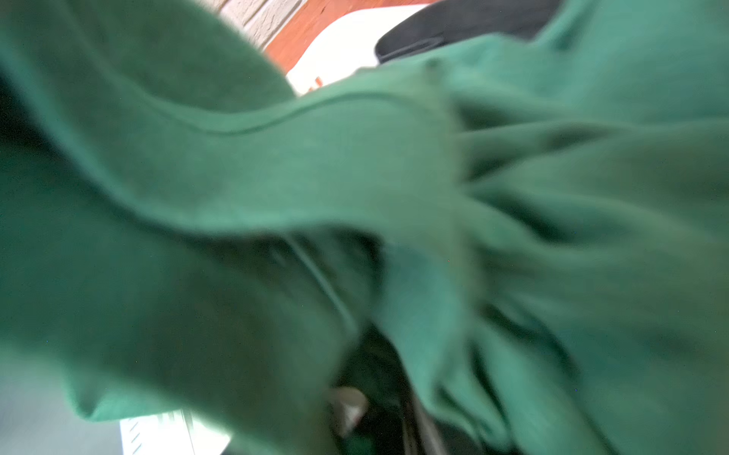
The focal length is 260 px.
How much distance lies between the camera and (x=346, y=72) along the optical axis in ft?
0.72

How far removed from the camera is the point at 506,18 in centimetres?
12.8

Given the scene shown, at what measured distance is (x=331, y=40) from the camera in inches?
8.32

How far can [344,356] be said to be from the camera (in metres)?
0.07

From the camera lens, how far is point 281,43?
45.4 cm

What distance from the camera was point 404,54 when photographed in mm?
172

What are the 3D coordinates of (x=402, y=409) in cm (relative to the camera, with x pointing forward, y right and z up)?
(6.6, 1.3, -4.5)

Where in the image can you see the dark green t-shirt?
(276, 165)

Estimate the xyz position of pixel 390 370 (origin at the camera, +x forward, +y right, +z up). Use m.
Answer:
(0.069, 0.010, -0.037)

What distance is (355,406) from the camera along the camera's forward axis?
0.226ft

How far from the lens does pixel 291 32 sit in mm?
452
